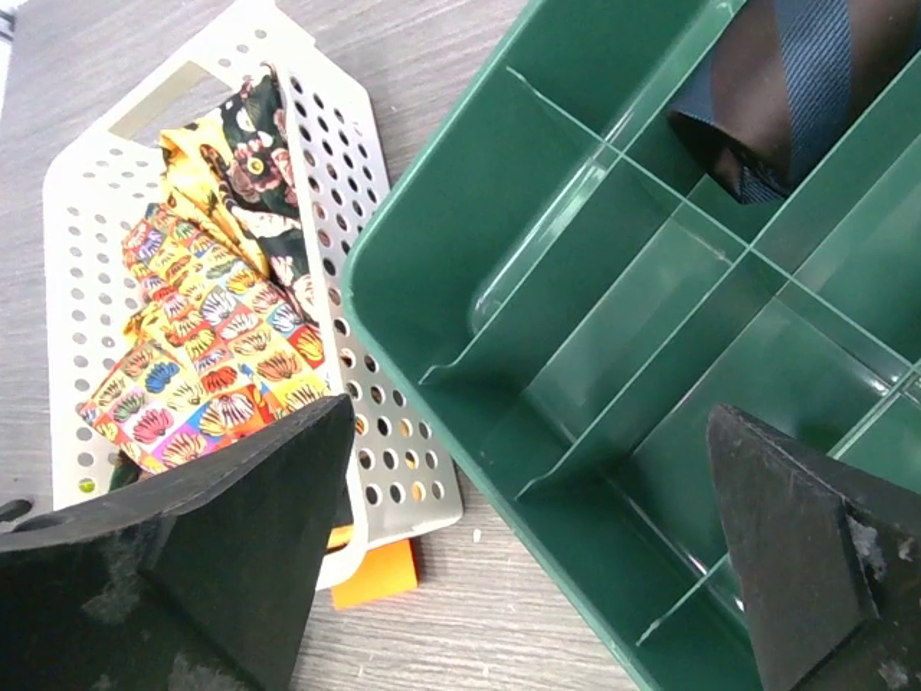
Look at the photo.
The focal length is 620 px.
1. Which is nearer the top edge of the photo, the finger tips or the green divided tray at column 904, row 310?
the green divided tray at column 904, row 310
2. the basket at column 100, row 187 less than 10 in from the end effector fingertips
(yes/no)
no
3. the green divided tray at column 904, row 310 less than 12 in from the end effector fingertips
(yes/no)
yes
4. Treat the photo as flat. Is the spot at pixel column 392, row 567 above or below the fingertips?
below
